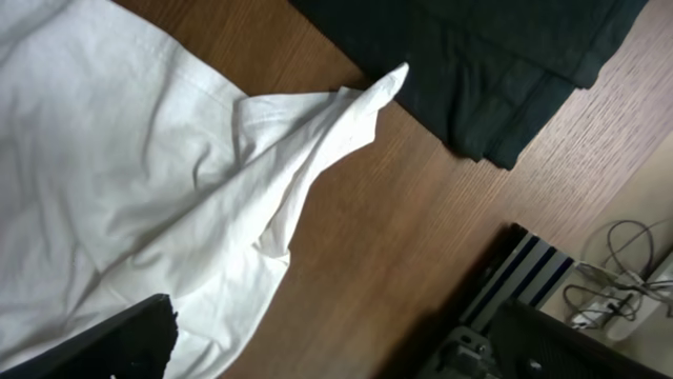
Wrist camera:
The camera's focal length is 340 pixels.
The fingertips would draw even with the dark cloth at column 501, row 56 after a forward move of 21.5 centimeters.
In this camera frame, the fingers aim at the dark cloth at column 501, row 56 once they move up.
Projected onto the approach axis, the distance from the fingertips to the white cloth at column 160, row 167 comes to 19.9 centimeters.
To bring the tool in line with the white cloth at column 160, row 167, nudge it left.
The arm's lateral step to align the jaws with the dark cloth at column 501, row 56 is 13.1 centimeters to the right.
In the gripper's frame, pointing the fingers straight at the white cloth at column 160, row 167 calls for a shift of 15.0 centimeters to the left and 3.4 centimeters down.
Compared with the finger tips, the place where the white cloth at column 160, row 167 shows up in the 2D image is higher.
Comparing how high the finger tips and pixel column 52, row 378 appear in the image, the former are higher.
